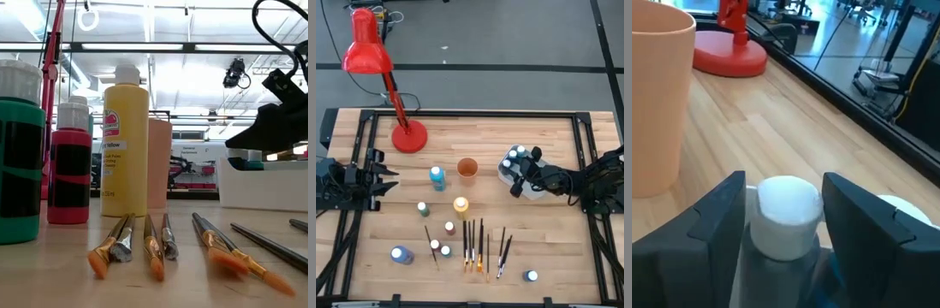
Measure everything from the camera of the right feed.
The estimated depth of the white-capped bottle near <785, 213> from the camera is 9.9 centimetres.
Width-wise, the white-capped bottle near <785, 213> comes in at 2.4 centimetres.
